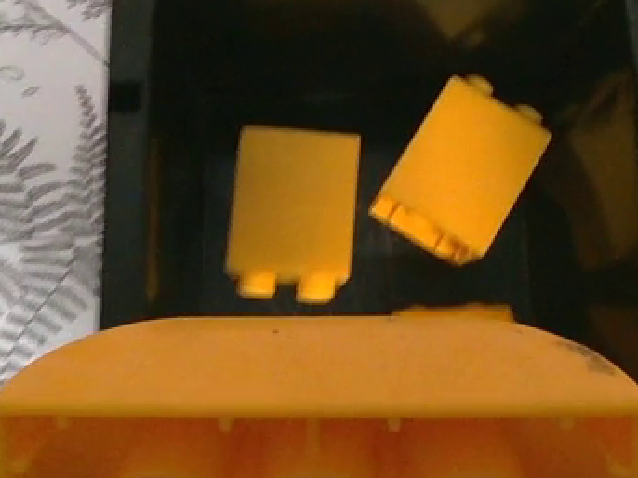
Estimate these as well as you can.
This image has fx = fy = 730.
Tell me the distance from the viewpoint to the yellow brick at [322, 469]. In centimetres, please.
6.8

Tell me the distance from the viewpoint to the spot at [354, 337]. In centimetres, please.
8.2

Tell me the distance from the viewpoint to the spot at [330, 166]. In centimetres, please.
18.9

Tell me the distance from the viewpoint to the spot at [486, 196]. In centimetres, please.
18.9

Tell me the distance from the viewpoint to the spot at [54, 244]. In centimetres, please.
21.9

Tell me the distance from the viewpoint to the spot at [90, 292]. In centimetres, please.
21.8

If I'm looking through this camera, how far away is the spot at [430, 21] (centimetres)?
16.9

